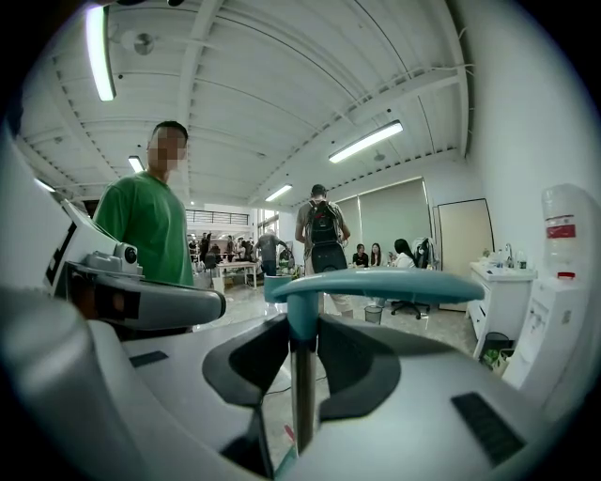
closest to cam between the surface at (251, 256) and the surface at (244, 132)?

the surface at (244, 132)

Give me the direct distance from the surface at (251, 256) to the surface at (231, 135).

12.3ft

Which is nearer to the camera, would you say: the surface at (209, 210) or the surface at (403, 178)?

the surface at (403, 178)

Where along the depth axis is the surface at (269, 224), counting from the camera?

18.6ft

Estimate how far from the lens the surface at (410, 228) is.

9.2ft

